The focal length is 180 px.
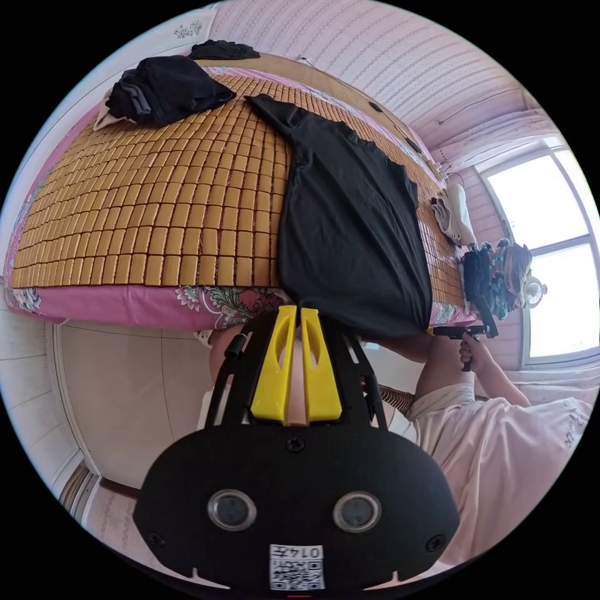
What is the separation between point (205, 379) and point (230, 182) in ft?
2.445

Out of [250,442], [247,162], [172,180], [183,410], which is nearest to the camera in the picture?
[250,442]

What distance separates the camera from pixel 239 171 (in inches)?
9.87

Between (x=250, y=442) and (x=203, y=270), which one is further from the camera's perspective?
(x=203, y=270)

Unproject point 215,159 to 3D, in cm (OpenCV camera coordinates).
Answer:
(-16.2, -26.7, 23.1)

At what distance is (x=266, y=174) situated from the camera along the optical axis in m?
0.273

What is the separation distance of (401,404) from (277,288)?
450 millimetres

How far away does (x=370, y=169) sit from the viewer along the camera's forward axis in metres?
0.447

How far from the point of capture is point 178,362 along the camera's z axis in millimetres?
618

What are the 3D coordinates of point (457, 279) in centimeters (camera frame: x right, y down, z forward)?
(76.9, -13.1, 67.7)

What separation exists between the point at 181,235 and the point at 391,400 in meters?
0.554

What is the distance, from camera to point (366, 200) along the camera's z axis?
39.3 centimetres

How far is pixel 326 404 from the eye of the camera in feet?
0.206

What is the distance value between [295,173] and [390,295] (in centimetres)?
33.5

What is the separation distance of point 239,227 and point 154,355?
0.713 meters

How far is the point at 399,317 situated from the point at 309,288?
0.283 m

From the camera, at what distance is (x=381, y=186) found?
454 mm

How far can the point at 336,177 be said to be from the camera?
35.2 cm

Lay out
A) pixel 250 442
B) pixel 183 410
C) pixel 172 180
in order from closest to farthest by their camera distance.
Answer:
pixel 250 442, pixel 172 180, pixel 183 410

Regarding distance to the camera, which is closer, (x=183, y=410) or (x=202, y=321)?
(x=202, y=321)

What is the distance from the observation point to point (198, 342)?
669 mm

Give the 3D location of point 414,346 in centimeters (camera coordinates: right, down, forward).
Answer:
(43.0, 16.0, 60.1)

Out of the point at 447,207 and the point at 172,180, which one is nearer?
the point at 172,180
